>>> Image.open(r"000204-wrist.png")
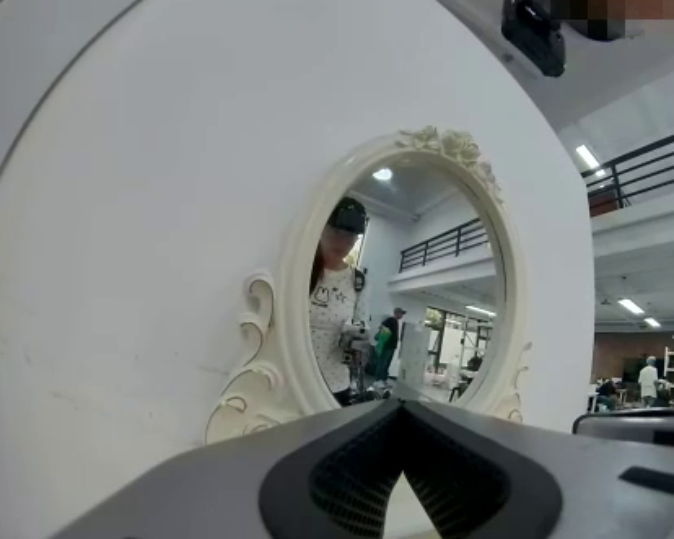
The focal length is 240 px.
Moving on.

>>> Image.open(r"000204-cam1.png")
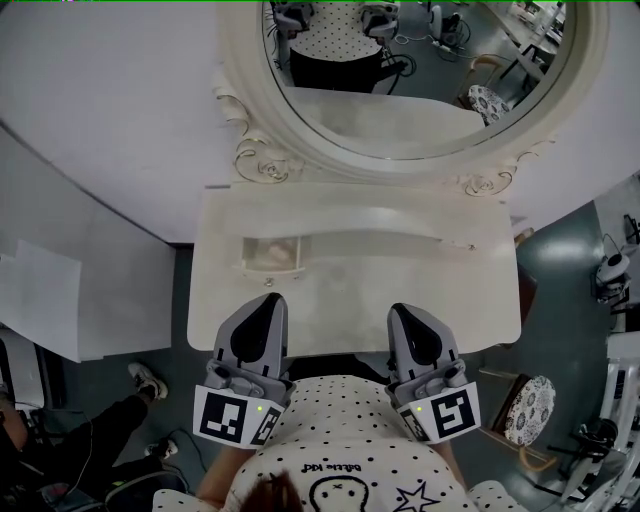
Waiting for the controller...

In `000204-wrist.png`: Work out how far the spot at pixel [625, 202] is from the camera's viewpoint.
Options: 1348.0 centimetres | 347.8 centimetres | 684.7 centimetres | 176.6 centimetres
176.6 centimetres
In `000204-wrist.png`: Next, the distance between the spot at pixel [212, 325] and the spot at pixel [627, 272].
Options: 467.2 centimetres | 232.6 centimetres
467.2 centimetres
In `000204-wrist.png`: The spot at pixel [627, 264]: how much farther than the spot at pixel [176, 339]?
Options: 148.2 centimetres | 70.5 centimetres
148.2 centimetres
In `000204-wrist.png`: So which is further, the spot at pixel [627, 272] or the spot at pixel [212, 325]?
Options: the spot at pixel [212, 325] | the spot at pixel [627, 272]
the spot at pixel [627, 272]
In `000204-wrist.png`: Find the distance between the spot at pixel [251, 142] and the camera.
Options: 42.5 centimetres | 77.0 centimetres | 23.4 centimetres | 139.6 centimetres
42.5 centimetres
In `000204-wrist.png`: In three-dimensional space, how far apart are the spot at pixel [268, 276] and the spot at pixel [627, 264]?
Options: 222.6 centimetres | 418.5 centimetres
418.5 centimetres
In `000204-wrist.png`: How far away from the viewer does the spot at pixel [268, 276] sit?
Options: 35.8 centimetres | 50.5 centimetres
35.8 centimetres
